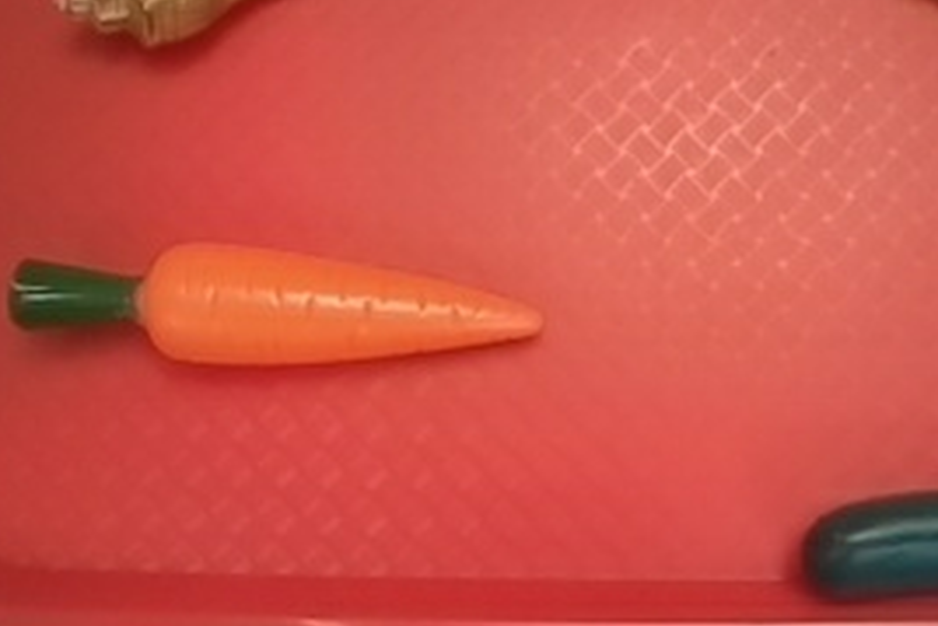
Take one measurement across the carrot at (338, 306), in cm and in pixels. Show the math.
Real size ≈ 12.5 cm
Opposite edges: (8, 306), (523, 306)
Size in pixels = 523 - 8 = 515 px
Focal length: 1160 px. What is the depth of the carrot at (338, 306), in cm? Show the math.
Depth = focal length * real size / size in pixels = 1160 * 12.5 / 515 = 28.2 cm
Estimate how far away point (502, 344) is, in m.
0.289
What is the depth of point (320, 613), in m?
0.270
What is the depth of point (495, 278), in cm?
29.1
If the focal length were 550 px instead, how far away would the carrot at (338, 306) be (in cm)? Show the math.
Depth = focal length * real size / size in pixels = 550 * 12.5 / 515 = 13.3 cm
